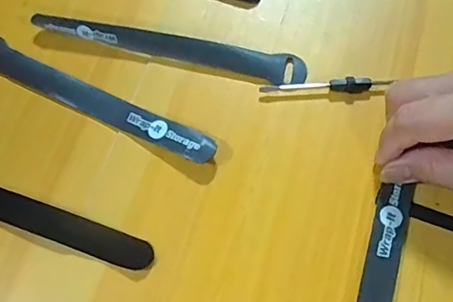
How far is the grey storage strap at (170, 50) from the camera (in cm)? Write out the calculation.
Edges: (31, 23), (307, 69)
Real span ~ 19.4 cm
Span in the image = sqrt((307 - 31)**2 + (69 - 23)**2) = 280 px
Focal length ~ 480 px
Depth = focal length * real span / span in the image = 480 * 19.4 / 280 = 33.3 cm
